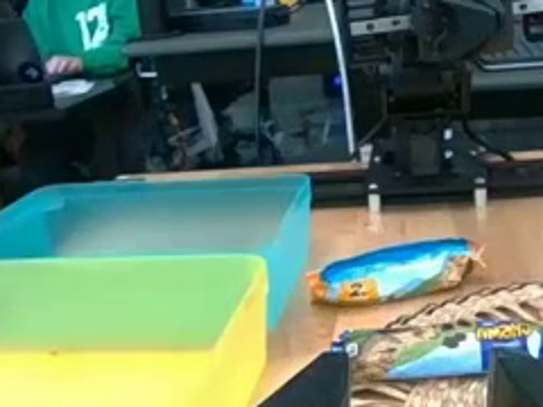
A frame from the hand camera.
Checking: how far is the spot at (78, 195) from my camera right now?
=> 71.1cm
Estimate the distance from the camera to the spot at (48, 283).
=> 50.7cm
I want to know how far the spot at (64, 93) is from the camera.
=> 216.9cm
